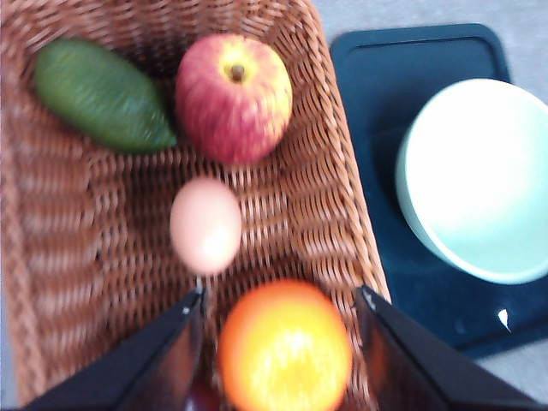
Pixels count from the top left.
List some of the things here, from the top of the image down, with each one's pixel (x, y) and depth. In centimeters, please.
- dark blue tray: [385, 77], 32.3 cm
- red apple: [234, 92], 21.1 cm
- green cucumber: [98, 92], 21.4 cm
- white bowl: [472, 170], 32.3 cm
- pink egg: [205, 222], 23.1 cm
- brown wicker basket: [88, 259], 24.1 cm
- orange fruit: [284, 346], 20.9 cm

